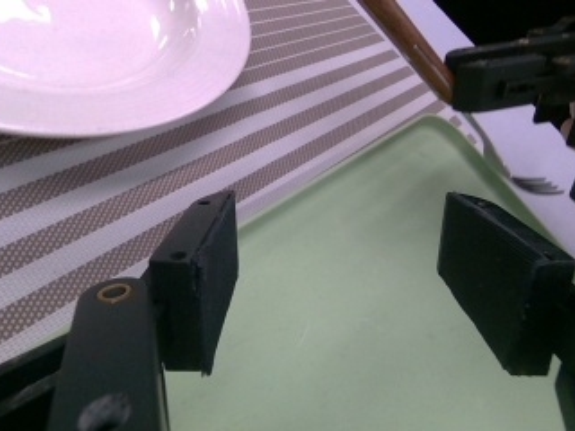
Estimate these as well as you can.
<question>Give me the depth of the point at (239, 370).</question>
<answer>17.2 centimetres</answer>
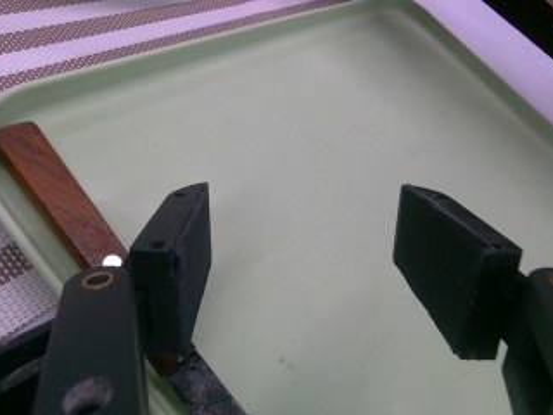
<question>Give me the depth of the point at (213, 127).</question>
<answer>18.1 centimetres</answer>
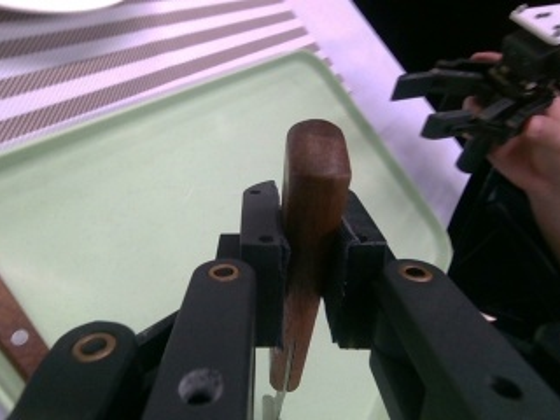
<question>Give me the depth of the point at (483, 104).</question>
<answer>37.7 centimetres</answer>
